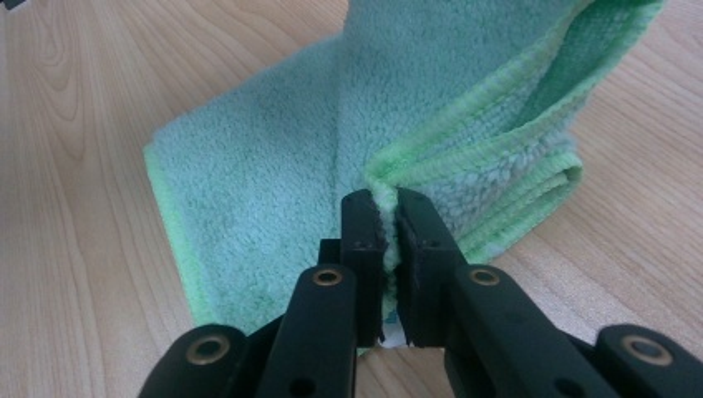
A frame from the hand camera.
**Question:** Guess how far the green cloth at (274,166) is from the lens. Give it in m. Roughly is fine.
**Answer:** Close to 0.14 metres.

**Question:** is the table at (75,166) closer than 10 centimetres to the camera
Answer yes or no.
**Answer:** No.

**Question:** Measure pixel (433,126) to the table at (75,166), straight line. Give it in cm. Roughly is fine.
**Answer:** They're about 19 centimetres apart.

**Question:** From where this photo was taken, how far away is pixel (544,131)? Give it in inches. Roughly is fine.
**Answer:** Close to 4 inches.

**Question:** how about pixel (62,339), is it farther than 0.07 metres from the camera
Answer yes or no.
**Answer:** Yes.

